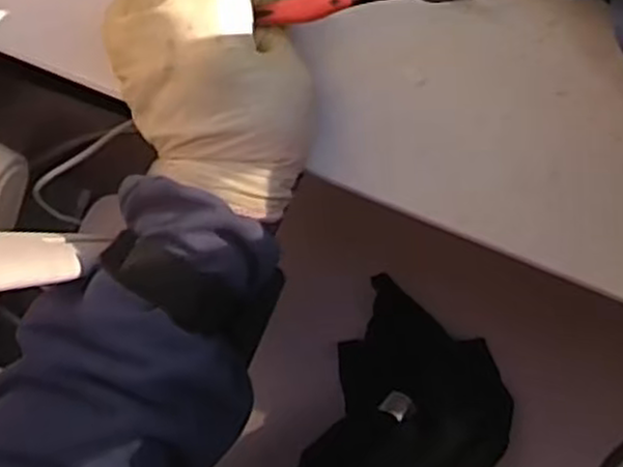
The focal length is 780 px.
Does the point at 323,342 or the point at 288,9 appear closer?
the point at 288,9

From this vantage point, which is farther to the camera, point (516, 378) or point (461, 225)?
point (516, 378)

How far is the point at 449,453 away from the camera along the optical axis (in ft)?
1.569

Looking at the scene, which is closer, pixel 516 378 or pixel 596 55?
pixel 596 55

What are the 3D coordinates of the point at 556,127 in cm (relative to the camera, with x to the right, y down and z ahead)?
(11.7, -5.0, 37.1)

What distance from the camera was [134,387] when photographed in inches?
13.06

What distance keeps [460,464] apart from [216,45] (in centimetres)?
30.3

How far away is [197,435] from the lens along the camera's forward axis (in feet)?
1.189

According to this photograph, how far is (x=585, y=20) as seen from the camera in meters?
0.361

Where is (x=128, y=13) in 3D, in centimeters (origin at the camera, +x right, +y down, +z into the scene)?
(-8.2, -9.8, 34.9)

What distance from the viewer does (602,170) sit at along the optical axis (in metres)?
0.373

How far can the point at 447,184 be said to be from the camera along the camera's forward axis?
0.382 metres

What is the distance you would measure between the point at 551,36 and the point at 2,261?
0.260m

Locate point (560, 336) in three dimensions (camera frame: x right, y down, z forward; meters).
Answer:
(0.164, 0.068, 0.510)

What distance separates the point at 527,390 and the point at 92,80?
1.126 feet

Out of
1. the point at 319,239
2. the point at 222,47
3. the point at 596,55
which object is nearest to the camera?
the point at 222,47

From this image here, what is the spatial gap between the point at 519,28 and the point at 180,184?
0.569ft

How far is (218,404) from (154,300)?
6.0cm

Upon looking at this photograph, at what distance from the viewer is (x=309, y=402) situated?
0.531 meters

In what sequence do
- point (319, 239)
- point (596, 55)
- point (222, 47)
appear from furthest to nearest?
point (319, 239), point (596, 55), point (222, 47)

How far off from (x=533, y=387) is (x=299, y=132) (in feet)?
0.888

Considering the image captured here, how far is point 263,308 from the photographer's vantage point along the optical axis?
412 millimetres

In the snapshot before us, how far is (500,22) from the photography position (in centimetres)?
36.4
